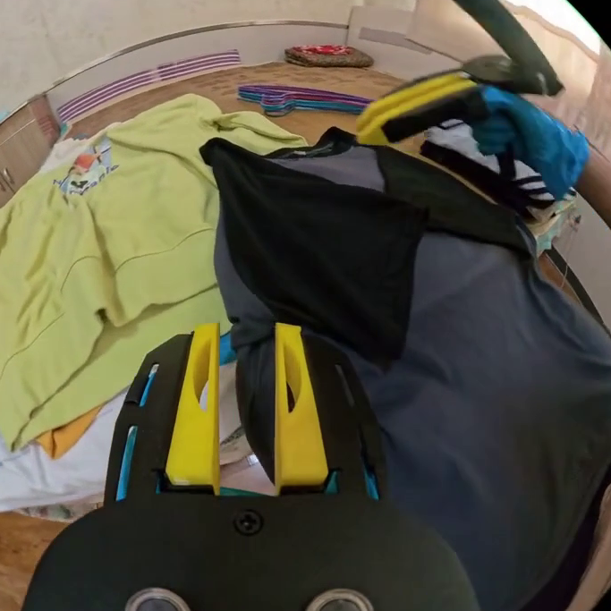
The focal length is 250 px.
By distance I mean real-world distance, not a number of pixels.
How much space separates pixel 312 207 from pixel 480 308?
0.726ft

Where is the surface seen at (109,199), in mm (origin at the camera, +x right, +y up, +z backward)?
(-256, 152, -257)

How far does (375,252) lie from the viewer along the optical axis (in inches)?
10.29

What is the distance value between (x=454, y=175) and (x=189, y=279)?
21.28 inches

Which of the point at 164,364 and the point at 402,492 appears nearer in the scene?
the point at 164,364

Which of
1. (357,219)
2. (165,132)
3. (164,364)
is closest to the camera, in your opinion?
(164,364)

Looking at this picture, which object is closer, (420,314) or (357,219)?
(420,314)

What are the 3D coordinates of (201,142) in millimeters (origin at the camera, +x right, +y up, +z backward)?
(-158, 274, -345)

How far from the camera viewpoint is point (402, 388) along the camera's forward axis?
20.3 centimetres

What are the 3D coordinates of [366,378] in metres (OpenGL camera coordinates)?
(0.053, -0.061, -0.208)

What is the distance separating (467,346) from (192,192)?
1.151ft

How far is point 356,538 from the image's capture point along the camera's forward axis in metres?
0.040

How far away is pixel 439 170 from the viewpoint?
42.9 cm

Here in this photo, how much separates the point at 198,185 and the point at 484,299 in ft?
1.213

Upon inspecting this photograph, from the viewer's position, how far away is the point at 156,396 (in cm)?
7.1

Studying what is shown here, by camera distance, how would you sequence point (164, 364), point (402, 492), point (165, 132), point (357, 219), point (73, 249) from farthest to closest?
1. point (165, 132)
2. point (357, 219)
3. point (73, 249)
4. point (402, 492)
5. point (164, 364)

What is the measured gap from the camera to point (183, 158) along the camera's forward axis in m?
0.301

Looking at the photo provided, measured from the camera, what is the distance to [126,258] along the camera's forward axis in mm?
216

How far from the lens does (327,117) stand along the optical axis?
591 mm

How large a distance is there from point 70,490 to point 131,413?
249 millimetres

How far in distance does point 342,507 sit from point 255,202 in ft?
0.899

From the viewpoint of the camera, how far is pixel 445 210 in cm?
34.2
